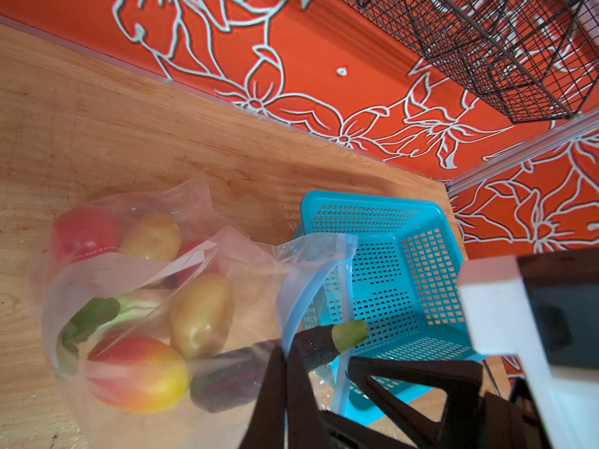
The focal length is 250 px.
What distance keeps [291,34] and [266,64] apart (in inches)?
2.45

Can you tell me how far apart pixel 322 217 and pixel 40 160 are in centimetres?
37.8

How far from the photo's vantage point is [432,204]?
0.525 metres

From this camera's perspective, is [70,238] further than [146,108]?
No

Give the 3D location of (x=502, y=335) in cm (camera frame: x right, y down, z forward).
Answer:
(7.3, 3.7, 9.8)

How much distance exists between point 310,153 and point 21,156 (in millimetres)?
445

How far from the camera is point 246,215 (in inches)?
16.12

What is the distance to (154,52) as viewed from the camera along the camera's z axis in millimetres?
393

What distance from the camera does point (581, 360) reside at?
0.285ft

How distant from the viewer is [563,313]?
8.7 cm

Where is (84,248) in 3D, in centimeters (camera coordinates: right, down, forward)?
(-20.7, 2.1, 22.9)

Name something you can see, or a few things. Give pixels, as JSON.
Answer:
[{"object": "zip-top bag", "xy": [136, 272]}]

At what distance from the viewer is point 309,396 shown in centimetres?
7.1

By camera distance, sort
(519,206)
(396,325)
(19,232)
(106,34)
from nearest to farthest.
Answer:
1. (19,232)
2. (106,34)
3. (396,325)
4. (519,206)

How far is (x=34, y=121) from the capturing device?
0.953ft

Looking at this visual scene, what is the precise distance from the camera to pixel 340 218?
436 mm

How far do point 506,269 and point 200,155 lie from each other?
40.3 cm

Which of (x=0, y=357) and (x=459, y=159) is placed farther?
(x=459, y=159)
